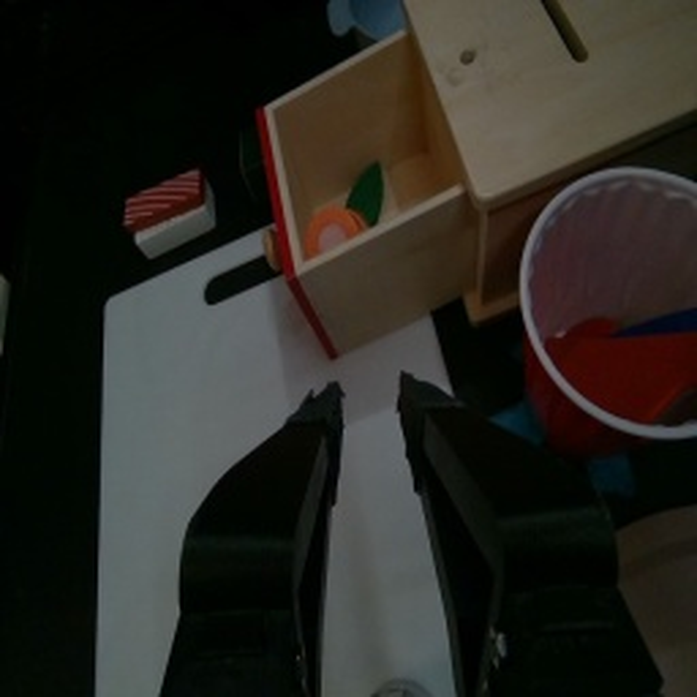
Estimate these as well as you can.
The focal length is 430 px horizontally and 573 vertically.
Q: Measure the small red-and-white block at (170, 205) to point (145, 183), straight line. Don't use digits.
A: Ten centimetres
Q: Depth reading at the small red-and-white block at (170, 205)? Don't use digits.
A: Thirty-eight centimetres
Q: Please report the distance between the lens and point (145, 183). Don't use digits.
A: Forty-five centimetres
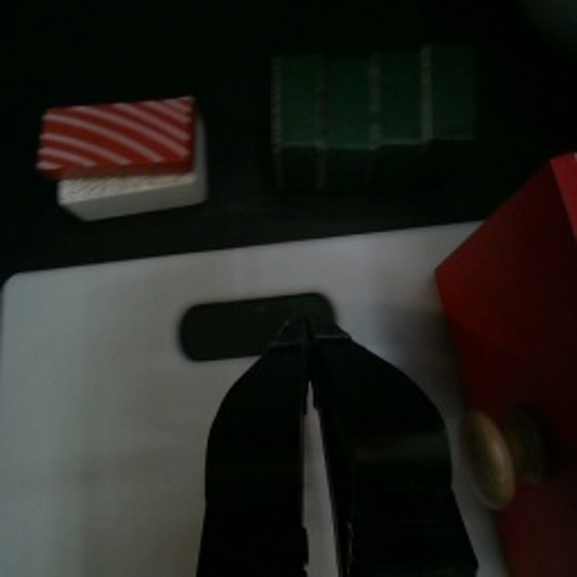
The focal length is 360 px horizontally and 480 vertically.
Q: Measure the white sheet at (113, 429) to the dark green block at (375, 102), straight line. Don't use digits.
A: Eighteen centimetres
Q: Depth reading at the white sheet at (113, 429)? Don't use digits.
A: Eighteen centimetres
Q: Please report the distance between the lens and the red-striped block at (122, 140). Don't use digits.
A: Seventeen centimetres
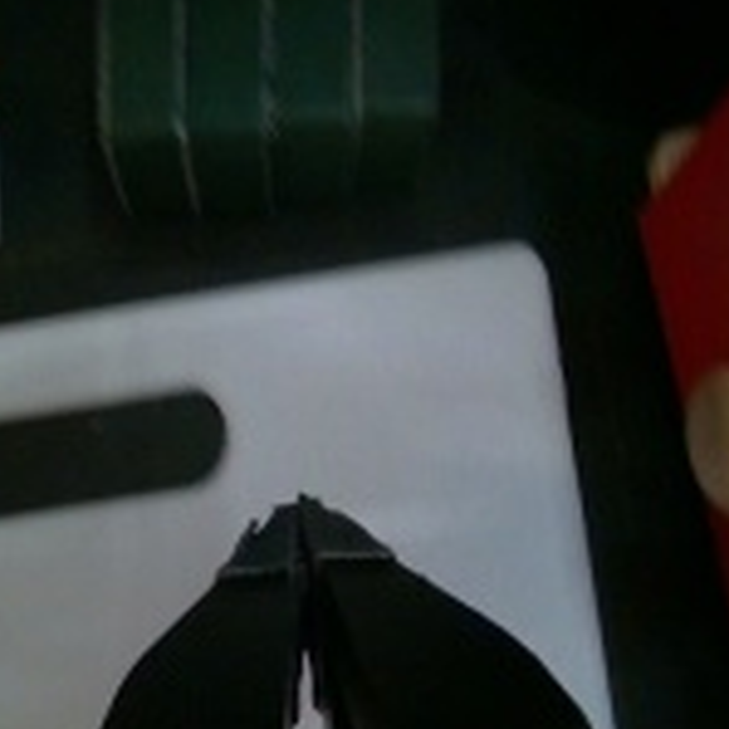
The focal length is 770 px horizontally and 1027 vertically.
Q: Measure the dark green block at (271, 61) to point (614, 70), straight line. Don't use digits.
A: Eleven centimetres
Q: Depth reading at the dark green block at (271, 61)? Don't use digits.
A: Twenty-one centimetres
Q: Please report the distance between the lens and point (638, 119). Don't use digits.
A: Twenty-five centimetres
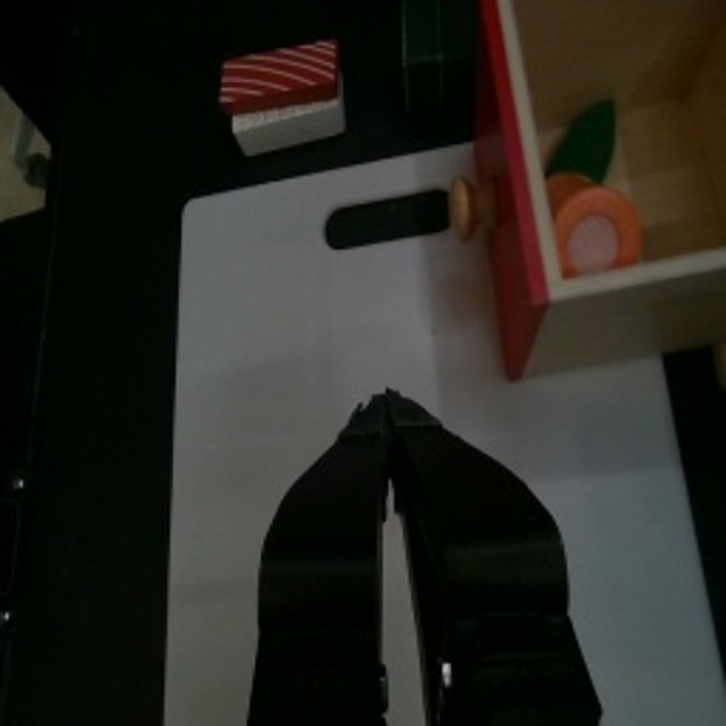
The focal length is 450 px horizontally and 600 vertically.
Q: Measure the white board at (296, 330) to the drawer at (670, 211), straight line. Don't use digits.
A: Twenty-one centimetres
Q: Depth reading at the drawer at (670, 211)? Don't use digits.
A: Twenty-four centimetres
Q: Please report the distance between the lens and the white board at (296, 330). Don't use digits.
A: Twenty-seven centimetres
